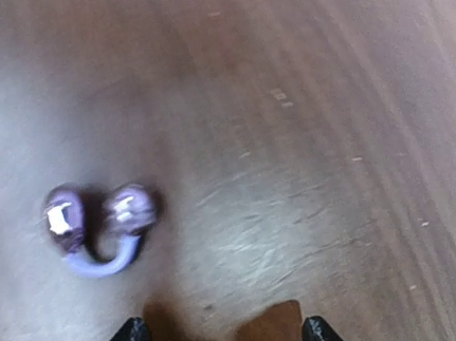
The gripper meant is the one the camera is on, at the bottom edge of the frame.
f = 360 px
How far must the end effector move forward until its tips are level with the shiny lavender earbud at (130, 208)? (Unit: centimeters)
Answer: 2.0
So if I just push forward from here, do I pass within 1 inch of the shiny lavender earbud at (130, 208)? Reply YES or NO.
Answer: NO.
